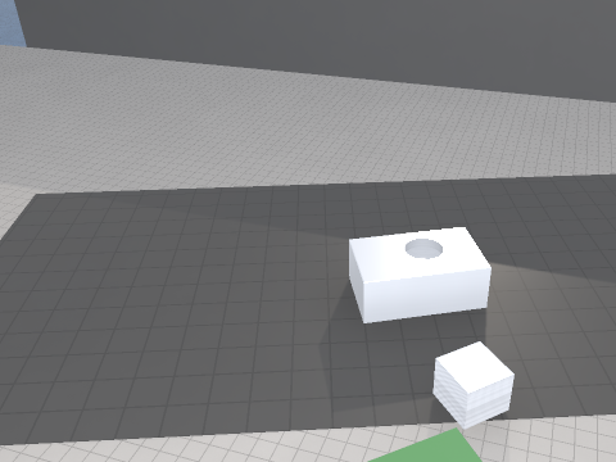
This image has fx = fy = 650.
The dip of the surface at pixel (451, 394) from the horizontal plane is 90 degrees.
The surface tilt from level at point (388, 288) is 90 degrees.
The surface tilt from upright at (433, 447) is 90 degrees.
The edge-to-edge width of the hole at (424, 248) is 2.4 cm.
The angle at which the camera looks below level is 31 degrees.
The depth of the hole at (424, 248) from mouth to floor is 0.6 cm.
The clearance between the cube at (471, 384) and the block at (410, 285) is 5.7 cm.
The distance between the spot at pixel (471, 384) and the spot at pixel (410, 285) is 8.7 cm.
